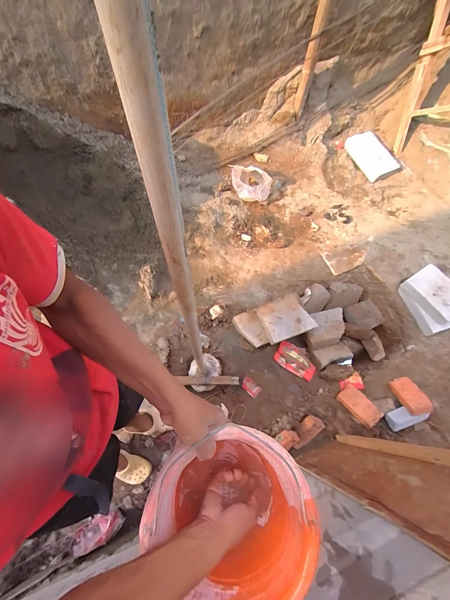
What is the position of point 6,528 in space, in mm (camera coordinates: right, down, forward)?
(-204, 213, 249)

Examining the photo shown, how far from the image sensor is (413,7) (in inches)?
51.84

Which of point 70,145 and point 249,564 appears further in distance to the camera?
point 70,145

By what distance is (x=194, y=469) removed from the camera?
48.1 cm

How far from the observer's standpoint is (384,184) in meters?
1.74

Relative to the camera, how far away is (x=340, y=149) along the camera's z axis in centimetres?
172.9

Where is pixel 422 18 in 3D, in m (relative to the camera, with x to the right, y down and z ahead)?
(1.038, -1.479, 1.404)

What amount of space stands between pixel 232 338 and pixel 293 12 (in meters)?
1.75

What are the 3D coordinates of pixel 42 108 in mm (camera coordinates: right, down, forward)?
(-873, -916, 1275)

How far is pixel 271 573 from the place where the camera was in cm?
41.0

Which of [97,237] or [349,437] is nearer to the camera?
[349,437]

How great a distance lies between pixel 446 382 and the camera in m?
1.31

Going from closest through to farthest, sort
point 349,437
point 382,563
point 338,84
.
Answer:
point 382,563
point 349,437
point 338,84

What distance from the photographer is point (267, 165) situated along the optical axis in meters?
1.78

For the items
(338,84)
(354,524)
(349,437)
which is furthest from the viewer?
(338,84)

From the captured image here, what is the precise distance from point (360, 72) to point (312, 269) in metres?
1.36

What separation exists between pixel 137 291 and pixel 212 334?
45.0 cm

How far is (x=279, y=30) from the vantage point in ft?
4.58

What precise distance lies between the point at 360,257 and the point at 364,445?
41.40 inches

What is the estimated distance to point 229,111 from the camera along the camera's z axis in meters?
1.64

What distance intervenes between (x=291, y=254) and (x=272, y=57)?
1.20m

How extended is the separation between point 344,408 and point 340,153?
155.3cm

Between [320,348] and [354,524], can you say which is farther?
[320,348]
